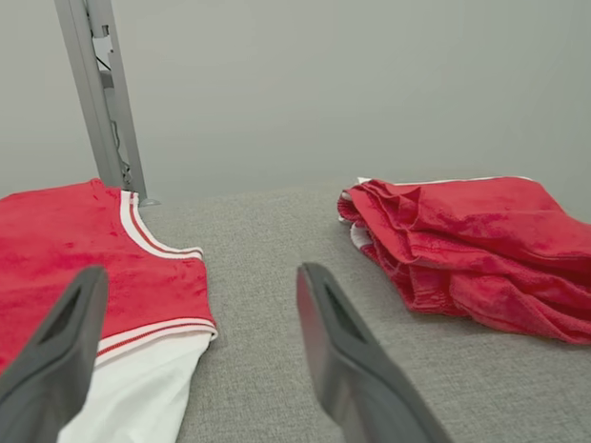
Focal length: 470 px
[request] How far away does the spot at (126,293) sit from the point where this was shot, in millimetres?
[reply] 272
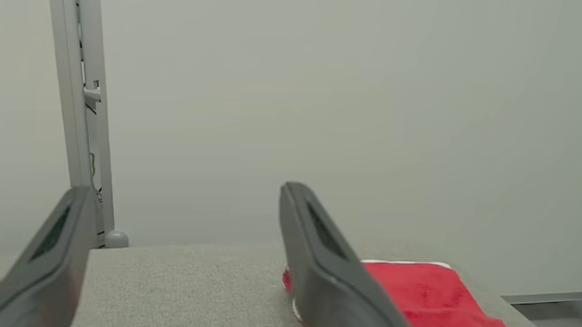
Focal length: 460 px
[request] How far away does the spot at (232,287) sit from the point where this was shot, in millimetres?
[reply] 416
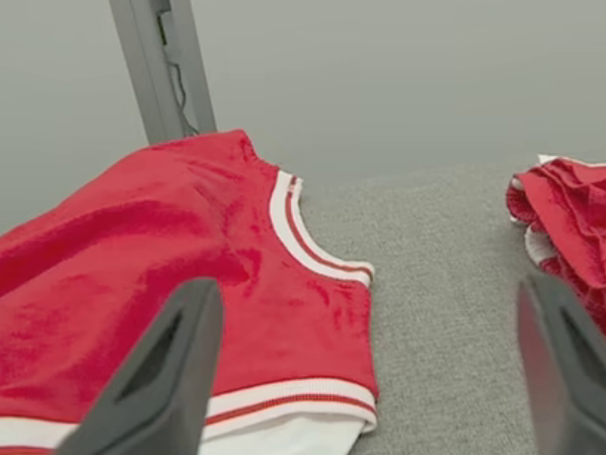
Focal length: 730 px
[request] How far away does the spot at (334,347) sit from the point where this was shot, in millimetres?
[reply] 277
